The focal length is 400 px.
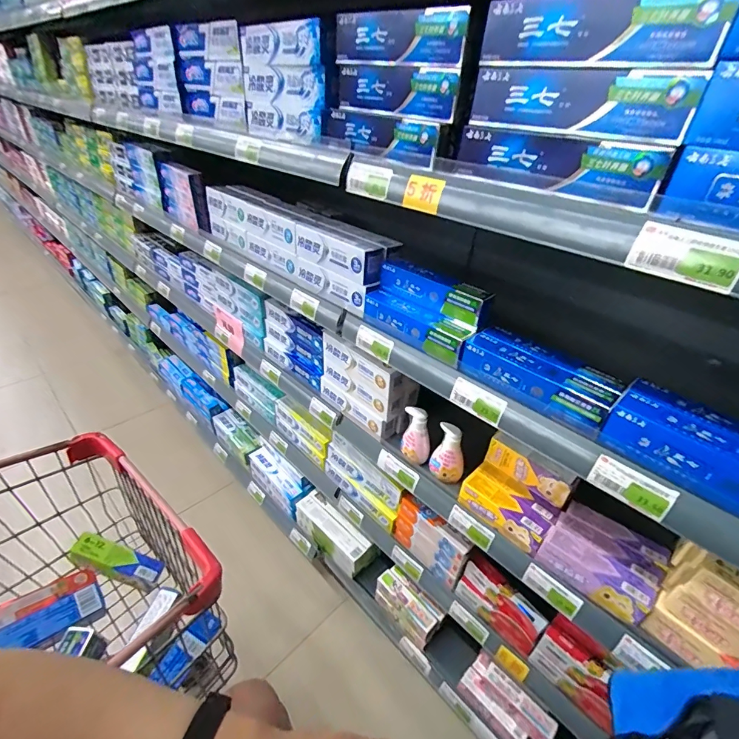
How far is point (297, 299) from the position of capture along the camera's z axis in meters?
0.802

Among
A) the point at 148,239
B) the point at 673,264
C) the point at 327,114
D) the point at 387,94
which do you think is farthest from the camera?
the point at 148,239

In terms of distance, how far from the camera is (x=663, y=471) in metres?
0.432

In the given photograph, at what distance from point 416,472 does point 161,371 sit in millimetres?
1188

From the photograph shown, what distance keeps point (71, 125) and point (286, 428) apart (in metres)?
1.313

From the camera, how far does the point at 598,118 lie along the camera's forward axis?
36.7cm

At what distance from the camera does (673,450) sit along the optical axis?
0.420m

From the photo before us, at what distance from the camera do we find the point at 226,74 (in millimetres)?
724

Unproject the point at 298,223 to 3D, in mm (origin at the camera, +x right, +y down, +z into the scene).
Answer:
(-135, -278, 753)

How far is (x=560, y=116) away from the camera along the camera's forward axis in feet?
1.281

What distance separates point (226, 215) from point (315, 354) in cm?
39.5

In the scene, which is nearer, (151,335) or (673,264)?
(673,264)

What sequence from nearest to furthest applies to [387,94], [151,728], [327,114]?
1. [151,728]
2. [387,94]
3. [327,114]

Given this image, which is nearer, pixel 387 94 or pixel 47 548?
pixel 387 94

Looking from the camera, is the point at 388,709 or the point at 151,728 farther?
the point at 388,709

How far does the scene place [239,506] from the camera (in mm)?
1310

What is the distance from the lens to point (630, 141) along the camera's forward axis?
0.355 m

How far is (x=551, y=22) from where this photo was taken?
0.366 metres

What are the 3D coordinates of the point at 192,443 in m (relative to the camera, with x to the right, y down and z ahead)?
(-0.646, 0.271, 1.440)

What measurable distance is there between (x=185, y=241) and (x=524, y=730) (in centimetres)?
134.5

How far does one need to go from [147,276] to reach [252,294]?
0.678m

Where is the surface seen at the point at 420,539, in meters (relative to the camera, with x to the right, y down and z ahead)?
(0.109, 0.359, 0.838)

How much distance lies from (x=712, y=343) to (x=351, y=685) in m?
1.095
